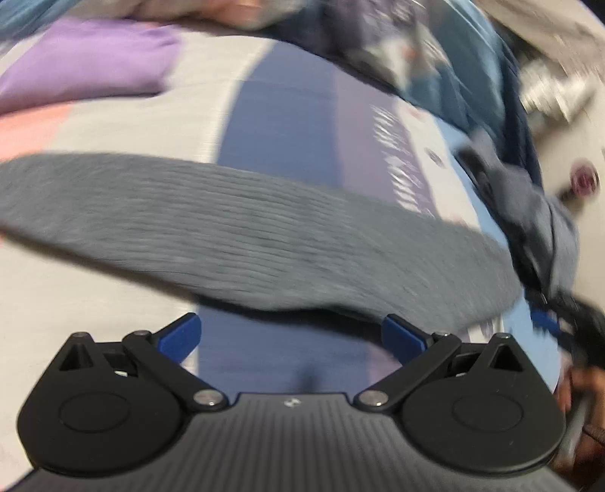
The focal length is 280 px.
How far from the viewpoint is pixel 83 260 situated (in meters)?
0.168

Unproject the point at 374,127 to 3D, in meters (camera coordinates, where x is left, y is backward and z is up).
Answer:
(-0.127, -0.392, 0.185)

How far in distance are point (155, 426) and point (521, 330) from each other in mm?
533

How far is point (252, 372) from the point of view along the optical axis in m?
0.183

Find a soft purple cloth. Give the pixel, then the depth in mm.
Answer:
[86, 60], 203 mm

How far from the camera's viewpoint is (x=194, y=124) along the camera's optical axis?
26.0cm

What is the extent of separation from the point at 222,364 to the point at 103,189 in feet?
0.552

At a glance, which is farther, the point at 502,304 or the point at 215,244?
the point at 502,304

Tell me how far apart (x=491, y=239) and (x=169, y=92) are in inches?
18.64

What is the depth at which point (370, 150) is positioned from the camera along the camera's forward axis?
35.5 cm

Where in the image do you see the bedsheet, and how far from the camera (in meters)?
[287,124], 0.313 meters

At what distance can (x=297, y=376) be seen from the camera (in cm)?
19.4

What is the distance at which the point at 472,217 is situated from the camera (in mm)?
395

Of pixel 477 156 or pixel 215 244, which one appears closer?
pixel 215 244

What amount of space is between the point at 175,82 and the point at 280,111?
139mm

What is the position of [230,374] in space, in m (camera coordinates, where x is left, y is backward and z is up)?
(0.043, -0.177, -0.089)

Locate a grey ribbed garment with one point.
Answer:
(242,231)

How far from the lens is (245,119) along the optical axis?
29.2cm

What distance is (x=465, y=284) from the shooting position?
0.264 m

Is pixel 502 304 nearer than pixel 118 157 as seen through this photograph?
No
